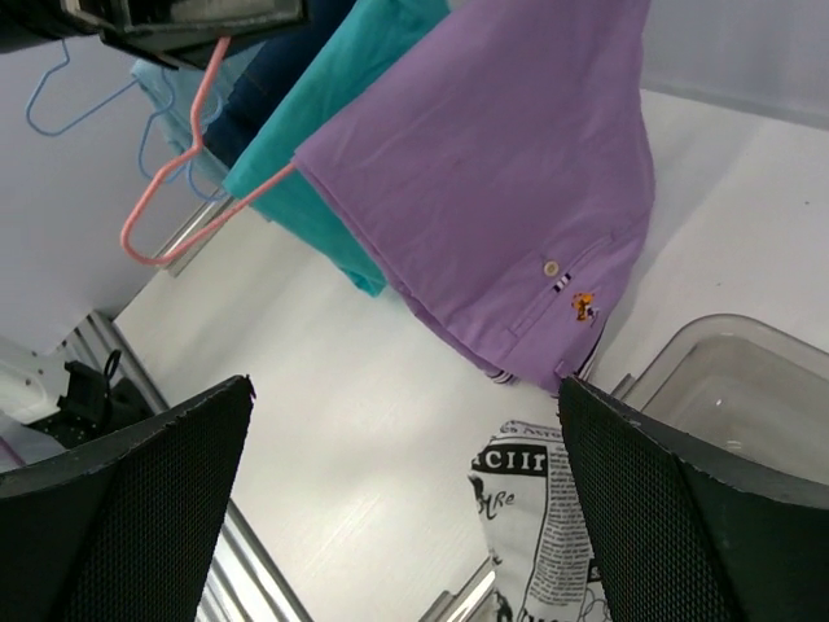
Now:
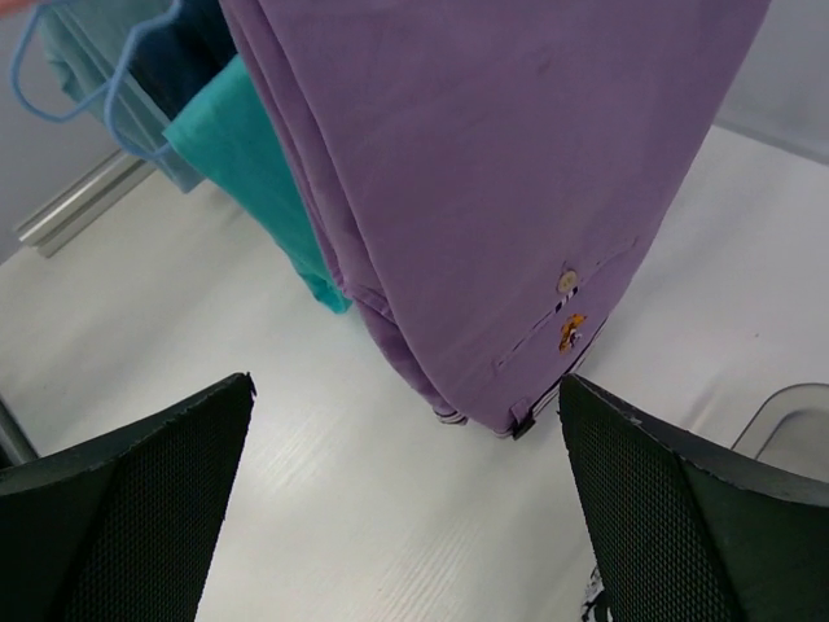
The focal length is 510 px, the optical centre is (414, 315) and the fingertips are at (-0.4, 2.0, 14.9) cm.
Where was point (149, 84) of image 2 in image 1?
[217, 151]
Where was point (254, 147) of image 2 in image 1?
[288, 189]
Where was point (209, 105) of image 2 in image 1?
[247, 162]
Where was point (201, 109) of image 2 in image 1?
[243, 165]
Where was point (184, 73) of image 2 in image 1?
[237, 139]
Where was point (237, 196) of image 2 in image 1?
[284, 224]
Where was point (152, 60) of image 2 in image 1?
[216, 136]
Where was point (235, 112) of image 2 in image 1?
[265, 165]
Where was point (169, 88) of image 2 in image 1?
[229, 151]
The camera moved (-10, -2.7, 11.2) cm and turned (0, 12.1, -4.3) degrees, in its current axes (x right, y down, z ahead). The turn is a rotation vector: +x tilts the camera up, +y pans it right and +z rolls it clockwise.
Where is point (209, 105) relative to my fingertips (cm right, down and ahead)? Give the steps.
In image 1: (247, 162)
Lens distortion: small
With the camera's turn undone = (247, 162) rotated by (0, -12.1, 4.3) degrees = (131, 130)
Disparity in x = 131 - 209 = -78 px
Pixels from centre = 131 - 414 = -283 px
Depth = (focal length * move right - pixels from centre * move ahead) / disparity = (510 * (-10) - (-283) * 11.2) / (-78) = (-5100 - (-3169.6)) / (-78) = -1930.4 / (-78) = 24.7 cm
Right of the camera ~ -10.1 cm
Down from the camera ~ -10.3 cm
Offset = (right, down, depth) - fingertips = (-10.1, -10.3, 24.7) - (-0.4, 2.0, 14.9) = (-9.7, -12.3, 9.8) cm
Would closing now pinch that exact spot? no
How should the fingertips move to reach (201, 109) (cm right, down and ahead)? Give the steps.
In image 1: (243, 165)
Lens distortion: small
With the camera's turn undone = (243, 165) rotated by (0, -12.1, 4.3) degrees = (126, 132)
Disparity in x = 126 - 201 = -75 px
Pixels from centre = 126 - 414 = -288 px
Depth = (focal length * move right - pixels from centre * move ahead) / disparity = (510 * (-10) - (-288) * 11.2) / (-75) = (-5100 - (-3225.6)) / (-75) = -1874.4 / (-75) = 25.0 cm
Right of the camera ~ -10.5 cm
Down from the camera ~ -10.2 cm
Offset = (right, down, depth) - fingertips = (-10.5, -10.2, 25.0) - (-0.4, 2.0, 14.9) = (-10.1, -12.2, 10.1) cm
Would closing now pinch that exact spot? no
